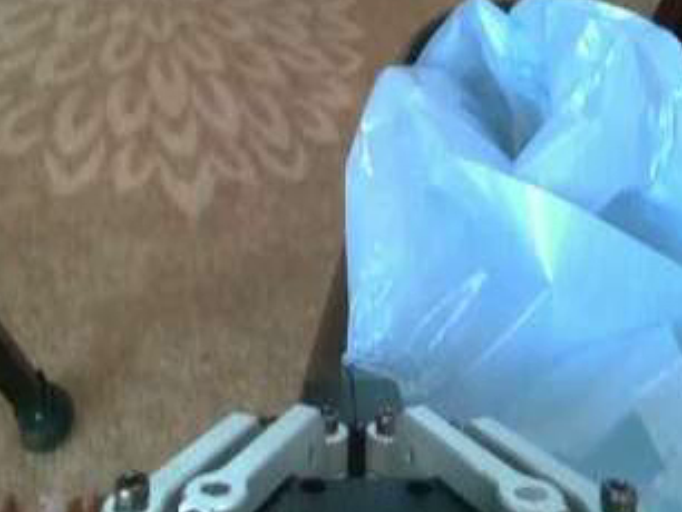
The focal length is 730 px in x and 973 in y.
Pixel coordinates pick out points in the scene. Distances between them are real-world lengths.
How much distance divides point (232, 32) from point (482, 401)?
56.7 cm

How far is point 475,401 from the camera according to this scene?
7.73 inches

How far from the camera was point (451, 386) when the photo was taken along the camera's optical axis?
0.198 metres

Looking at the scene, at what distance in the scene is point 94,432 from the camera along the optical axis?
0.462m

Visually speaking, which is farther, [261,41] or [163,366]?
[261,41]

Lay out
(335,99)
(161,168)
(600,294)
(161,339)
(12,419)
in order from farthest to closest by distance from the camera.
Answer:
(335,99) → (161,168) → (161,339) → (12,419) → (600,294)

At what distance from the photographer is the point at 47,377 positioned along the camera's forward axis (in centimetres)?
47.4

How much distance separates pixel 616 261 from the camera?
184mm

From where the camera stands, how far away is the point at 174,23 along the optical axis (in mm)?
690

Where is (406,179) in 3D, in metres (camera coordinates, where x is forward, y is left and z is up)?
(0.211, -0.019, 0.017)

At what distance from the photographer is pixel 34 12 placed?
641 mm

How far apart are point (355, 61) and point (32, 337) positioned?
39.0 centimetres

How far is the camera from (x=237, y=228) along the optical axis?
1.905 feet

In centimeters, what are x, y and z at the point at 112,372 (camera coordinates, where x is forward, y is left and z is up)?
(48.7, 15.2, -5.8)

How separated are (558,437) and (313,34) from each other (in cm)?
59.6

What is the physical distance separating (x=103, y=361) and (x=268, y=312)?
0.403 feet

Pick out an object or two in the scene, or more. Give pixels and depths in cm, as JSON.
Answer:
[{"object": "puffed bag", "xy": [549, 261], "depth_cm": 18.6}]

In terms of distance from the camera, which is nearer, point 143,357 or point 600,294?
point 600,294
